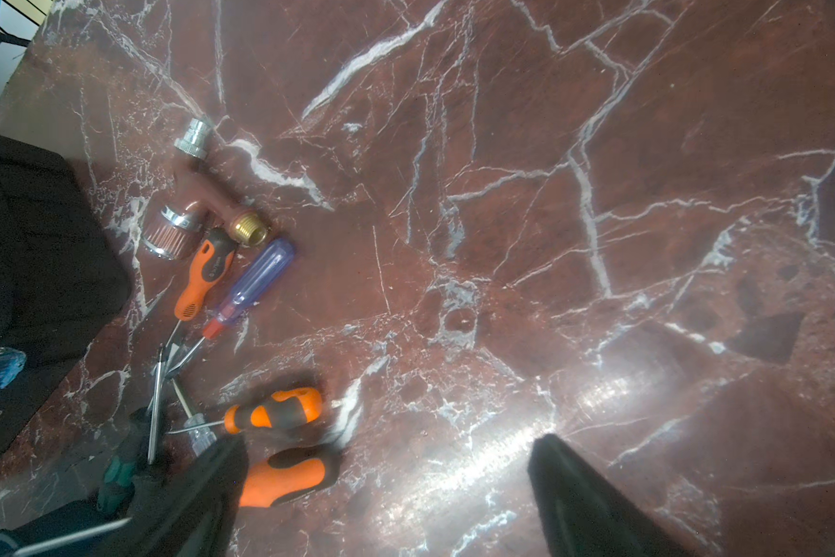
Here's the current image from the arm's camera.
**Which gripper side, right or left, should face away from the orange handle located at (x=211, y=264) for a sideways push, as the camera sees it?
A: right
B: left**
A: right

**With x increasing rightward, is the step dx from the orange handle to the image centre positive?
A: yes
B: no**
A: yes

